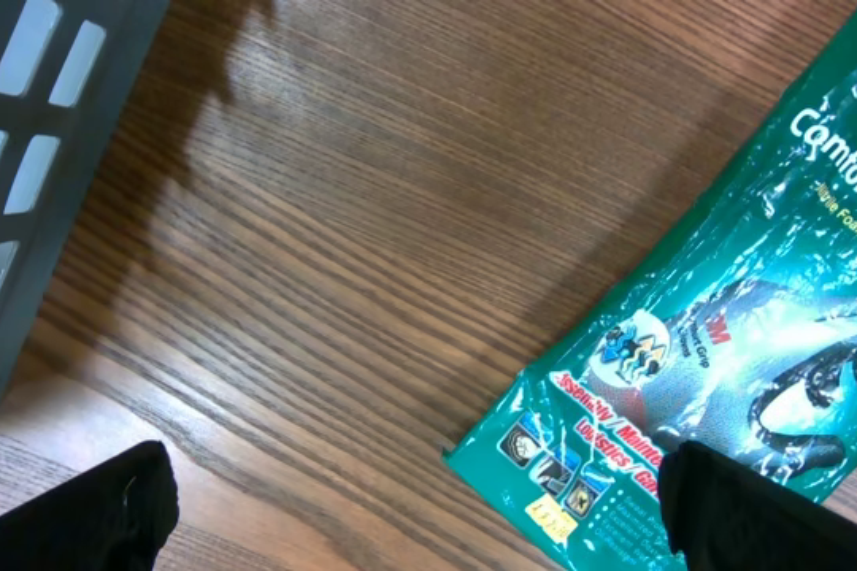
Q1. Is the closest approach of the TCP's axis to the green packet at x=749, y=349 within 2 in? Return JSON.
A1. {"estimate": false}

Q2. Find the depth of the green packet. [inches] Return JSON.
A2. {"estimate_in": 7.8}

